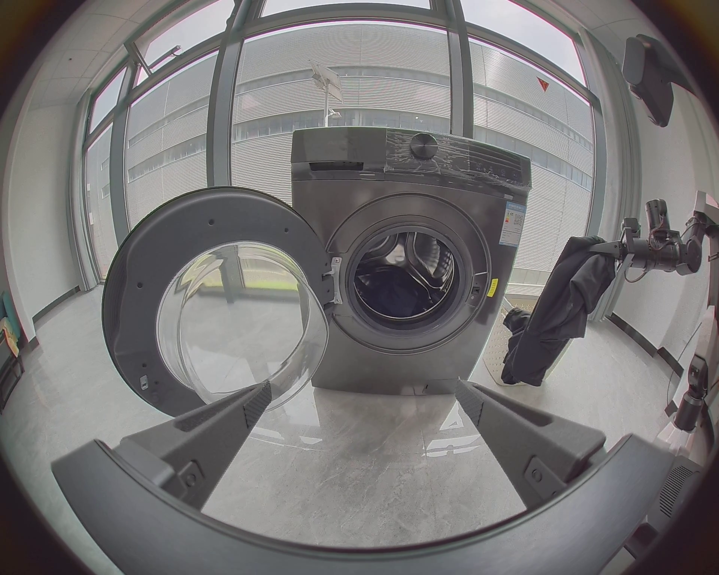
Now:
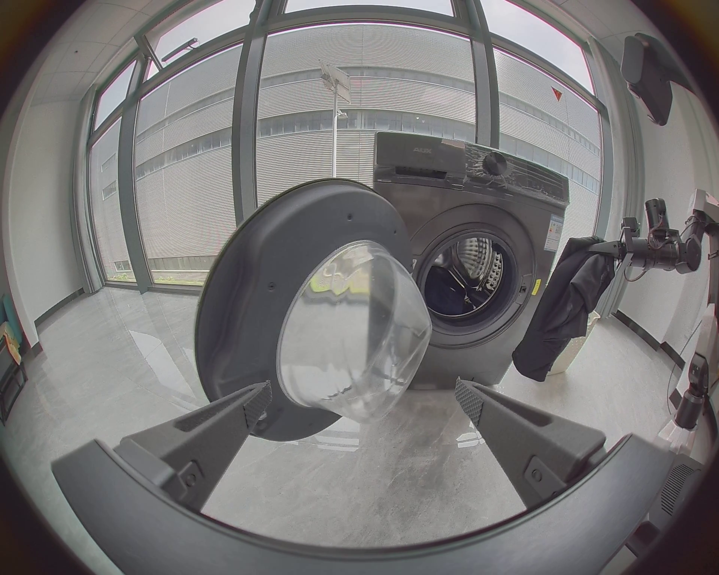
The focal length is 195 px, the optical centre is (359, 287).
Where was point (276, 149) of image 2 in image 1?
[250, 151]
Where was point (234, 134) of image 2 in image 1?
[208, 138]
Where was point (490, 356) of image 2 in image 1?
[446, 362]
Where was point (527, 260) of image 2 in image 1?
[478, 257]
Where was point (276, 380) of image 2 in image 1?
[161, 360]
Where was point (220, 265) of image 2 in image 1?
[113, 267]
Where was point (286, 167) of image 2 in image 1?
[258, 168]
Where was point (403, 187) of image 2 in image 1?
[320, 183]
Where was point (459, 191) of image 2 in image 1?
[381, 182]
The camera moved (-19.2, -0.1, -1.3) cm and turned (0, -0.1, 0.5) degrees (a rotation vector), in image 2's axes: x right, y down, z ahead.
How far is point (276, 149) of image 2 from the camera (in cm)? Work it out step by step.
Match in image 1: (250, 151)
Lens distortion: too large to triangulate
Estimated depth ≈ 102.1 cm
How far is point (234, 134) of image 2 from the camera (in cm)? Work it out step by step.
Match in image 1: (208, 138)
Lens distortion: too large to triangulate
Estimated depth ≈ 83.8 cm
